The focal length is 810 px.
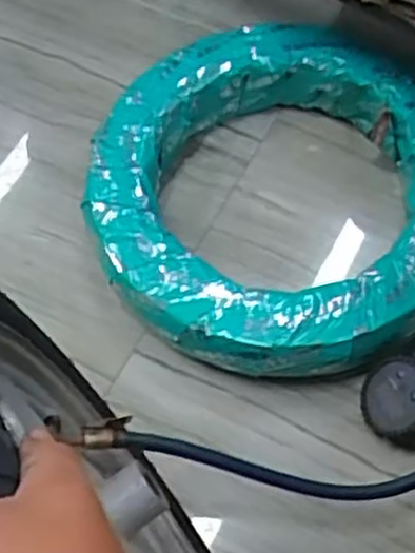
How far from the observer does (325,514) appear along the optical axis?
663 mm

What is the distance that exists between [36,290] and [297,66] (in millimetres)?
342

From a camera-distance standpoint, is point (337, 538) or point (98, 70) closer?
point (337, 538)

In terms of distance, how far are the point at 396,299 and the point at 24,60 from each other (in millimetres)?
504

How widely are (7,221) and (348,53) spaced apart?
0.384 meters

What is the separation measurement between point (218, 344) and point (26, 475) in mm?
371

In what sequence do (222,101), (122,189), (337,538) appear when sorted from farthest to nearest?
(222,101), (122,189), (337,538)

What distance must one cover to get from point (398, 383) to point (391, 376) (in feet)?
0.034

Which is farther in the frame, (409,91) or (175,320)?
(409,91)

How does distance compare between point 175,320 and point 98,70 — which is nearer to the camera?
point 175,320

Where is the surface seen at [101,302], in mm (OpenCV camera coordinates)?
(-99, 25, 774)

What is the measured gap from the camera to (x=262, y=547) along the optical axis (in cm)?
65.6

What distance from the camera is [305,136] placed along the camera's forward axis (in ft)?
2.855

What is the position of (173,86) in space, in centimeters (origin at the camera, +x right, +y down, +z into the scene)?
(-3.2, -18.5, 79.8)

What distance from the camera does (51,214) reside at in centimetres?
82.7

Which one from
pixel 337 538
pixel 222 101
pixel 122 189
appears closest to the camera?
pixel 337 538

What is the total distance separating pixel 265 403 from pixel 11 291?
26.7 centimetres

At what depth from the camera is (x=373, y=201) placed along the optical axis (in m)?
0.822

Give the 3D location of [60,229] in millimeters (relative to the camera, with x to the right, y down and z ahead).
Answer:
(-145, -47, 819)

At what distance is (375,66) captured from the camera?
2.682ft

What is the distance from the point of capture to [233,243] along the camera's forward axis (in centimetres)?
80.2

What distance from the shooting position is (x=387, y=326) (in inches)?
26.50

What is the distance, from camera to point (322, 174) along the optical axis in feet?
2.747
